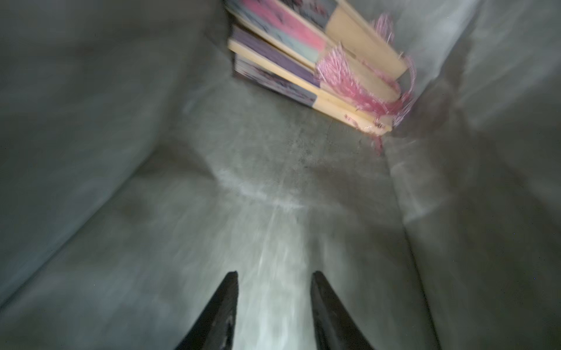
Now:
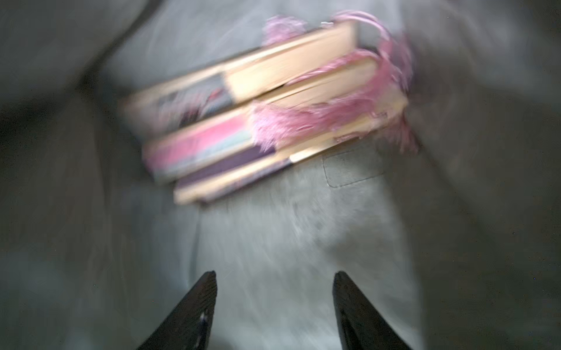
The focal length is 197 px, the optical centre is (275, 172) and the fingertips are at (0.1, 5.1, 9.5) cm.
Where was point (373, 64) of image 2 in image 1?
[397, 97]
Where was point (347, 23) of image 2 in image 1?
[405, 64]
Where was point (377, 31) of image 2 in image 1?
[410, 84]
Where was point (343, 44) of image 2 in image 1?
[394, 72]
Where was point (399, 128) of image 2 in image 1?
[376, 140]
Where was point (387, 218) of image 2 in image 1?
[349, 177]
